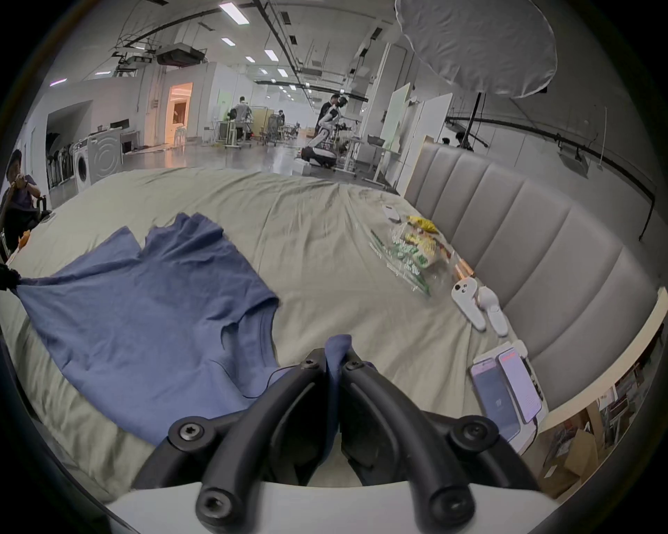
Between the spot at pixel (364, 122) and the spot at pixel (312, 153), which is at greater depth? Answer: The spot at pixel (364, 122)
More than 200 millimetres between the camera and the spot at pixel (463, 359)? Yes or no? Answer: Yes
Of the spot at pixel (250, 392) and the spot at pixel (439, 307), which one is farther from the camera? Answer: The spot at pixel (439, 307)
Report the depth value at the spot at pixel (488, 183). No need to be exact. Answer: About 458 millimetres
Estimate the distance between the camera and the spot at pixel (231, 367). No need to be exact. Answer: About 192 millimetres
